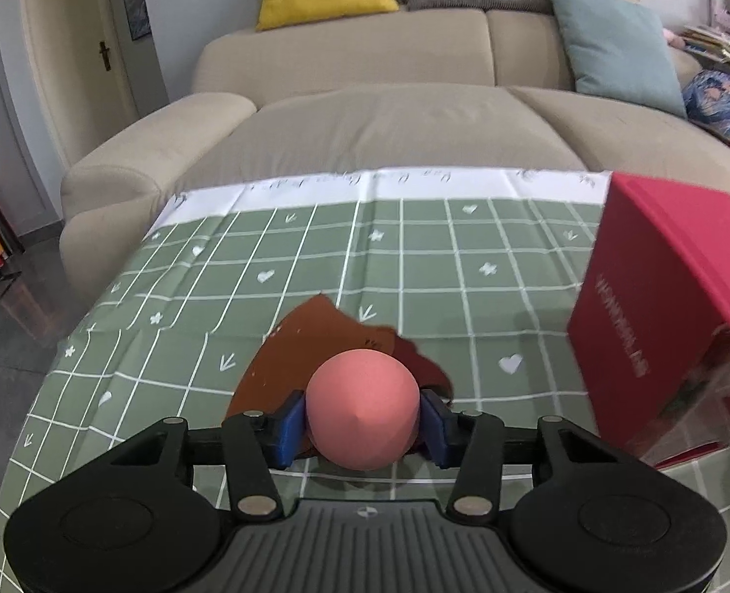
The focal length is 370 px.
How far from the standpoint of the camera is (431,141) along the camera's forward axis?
507 millimetres

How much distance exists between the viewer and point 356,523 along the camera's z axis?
0.055 m

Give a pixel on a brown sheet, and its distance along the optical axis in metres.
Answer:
(315, 346), 0.230 metres

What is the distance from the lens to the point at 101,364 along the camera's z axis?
0.244 m

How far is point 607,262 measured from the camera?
0.536ft

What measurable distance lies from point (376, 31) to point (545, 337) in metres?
1.035

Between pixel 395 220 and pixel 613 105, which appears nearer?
pixel 395 220

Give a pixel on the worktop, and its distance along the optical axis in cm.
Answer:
(413,257), 30.0 cm

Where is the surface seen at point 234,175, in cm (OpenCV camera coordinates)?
(-19.8, -18.5, 51.4)

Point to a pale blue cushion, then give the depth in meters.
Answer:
(615, 46), 0.683 meters

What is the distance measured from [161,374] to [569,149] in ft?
2.067

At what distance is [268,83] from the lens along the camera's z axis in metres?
0.961

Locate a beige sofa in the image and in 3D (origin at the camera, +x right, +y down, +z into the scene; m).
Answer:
[394,124], at (0.048, -0.288, 0.569)

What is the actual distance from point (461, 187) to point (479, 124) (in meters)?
0.249

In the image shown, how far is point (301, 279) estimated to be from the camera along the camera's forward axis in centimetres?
29.6

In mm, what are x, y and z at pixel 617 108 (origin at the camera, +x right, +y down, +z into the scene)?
(602, -460, 641)

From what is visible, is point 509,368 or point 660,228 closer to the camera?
point 660,228

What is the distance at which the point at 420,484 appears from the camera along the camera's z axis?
6.48 inches

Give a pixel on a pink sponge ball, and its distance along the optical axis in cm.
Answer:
(362, 408), 11.7 cm

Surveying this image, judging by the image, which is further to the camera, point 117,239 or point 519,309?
point 117,239

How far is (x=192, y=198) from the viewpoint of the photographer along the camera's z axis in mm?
475

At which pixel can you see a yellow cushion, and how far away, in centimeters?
(322, 2), 82.7 centimeters

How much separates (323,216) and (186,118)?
0.639 m
